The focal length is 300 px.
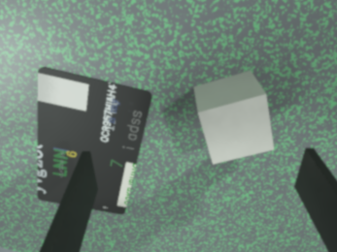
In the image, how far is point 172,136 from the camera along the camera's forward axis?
156mm

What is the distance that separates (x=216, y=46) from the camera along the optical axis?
0.133 metres

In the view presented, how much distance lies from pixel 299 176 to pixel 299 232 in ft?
0.306

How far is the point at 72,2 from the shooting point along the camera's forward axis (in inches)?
4.92

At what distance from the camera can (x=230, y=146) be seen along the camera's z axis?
0.416ft

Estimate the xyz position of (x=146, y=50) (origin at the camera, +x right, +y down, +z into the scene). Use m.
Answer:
(-0.010, -0.034, 0.134)

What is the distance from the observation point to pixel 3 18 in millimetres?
128

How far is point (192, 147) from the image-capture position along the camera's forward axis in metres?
0.160

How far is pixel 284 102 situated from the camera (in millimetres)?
146

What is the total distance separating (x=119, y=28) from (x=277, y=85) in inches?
3.04

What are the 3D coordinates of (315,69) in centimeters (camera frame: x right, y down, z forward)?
(6.7, -2.6, 13.8)

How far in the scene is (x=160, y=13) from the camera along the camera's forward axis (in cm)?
12.7

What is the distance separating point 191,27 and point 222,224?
0.124m
